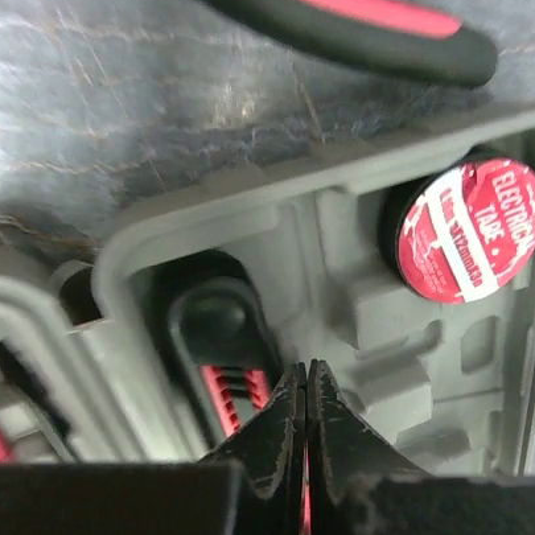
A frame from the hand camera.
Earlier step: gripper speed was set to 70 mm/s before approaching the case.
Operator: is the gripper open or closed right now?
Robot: closed, tips together
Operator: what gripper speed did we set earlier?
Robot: 70 mm/s
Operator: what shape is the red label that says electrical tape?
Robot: The red label is round.
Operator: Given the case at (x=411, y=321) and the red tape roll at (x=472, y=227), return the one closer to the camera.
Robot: red tape roll
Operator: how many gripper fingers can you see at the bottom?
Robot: There are two gripper fingers visible.
